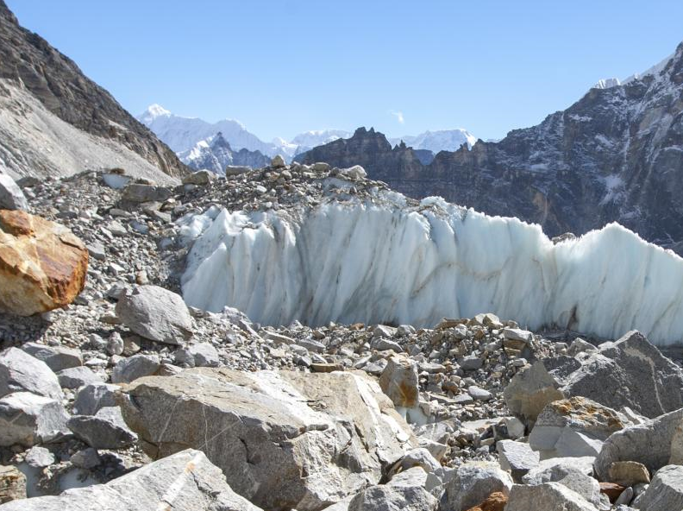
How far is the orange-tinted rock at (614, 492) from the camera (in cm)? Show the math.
Endpoints: (600, 482), (618, 497)
Real size: about 17.7 cm
Apparent size = sqrt((618 - 600)^2 + (497 - 482)^2) = 23 px
Focal length: about 670 px
Depth = focal length * real size / apparent size = 670 * 17.7 / 23 = 515.6 cm
